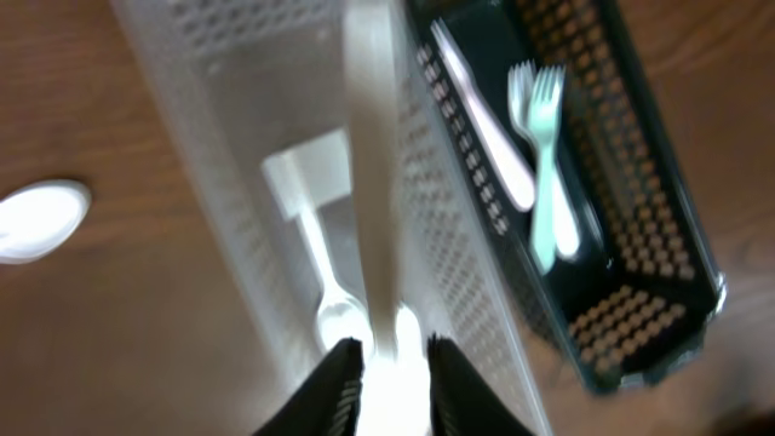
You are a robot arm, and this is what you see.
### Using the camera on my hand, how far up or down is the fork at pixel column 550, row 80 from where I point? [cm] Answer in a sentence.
Measured in the wrist cam image, the fork at pixel column 550, row 80's vertical distance from the end effector's aim line is 4 centimeters up.

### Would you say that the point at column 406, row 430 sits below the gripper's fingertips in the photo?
Yes.

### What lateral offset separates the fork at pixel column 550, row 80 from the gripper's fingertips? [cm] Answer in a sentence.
The arm's lateral step to align the jaws with the fork at pixel column 550, row 80 is 12 centimeters to the right.

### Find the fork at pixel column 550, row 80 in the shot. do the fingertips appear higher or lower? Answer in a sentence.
The fingertips are lower in the shot.

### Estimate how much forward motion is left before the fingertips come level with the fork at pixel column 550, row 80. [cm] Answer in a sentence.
The gripper's remaining advance to be level with the fork at pixel column 550, row 80 is 24 centimeters.

